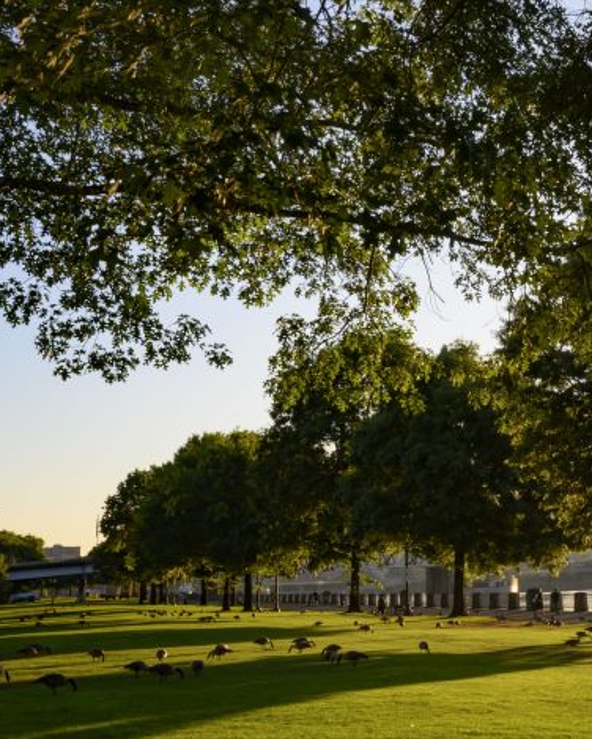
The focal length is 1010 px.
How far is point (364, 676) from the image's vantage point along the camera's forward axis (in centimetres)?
2576

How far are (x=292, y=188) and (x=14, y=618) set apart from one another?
70.5 meters

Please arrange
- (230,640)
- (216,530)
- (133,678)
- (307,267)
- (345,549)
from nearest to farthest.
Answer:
1. (307,267)
2. (133,678)
3. (230,640)
4. (345,549)
5. (216,530)

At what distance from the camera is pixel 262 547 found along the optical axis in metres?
68.1

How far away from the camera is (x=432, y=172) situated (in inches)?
349

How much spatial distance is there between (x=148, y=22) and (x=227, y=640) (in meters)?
34.8

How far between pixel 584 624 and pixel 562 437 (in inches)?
975

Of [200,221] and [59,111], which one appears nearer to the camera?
[200,221]

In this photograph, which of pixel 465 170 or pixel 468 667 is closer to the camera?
pixel 465 170

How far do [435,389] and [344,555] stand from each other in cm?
1783

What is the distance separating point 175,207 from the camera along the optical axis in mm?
8206

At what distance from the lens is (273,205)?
31.8 ft

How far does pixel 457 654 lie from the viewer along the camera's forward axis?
33.3 metres

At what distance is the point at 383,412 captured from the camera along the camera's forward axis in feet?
171

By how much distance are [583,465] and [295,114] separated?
27555 mm

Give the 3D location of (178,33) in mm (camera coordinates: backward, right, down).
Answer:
(-9460, -1110, -3172)

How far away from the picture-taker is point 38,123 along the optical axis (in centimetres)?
1443

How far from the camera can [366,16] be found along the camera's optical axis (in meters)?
13.3

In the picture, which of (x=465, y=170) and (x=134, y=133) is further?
(x=134, y=133)

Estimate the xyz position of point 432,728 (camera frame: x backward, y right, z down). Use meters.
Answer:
(-16.96, 2.28, 6.00)

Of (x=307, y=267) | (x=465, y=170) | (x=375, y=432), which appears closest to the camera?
(x=465, y=170)

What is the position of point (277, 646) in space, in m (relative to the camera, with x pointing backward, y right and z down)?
(-36.73, -0.65, 10.03)

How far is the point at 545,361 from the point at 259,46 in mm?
25939
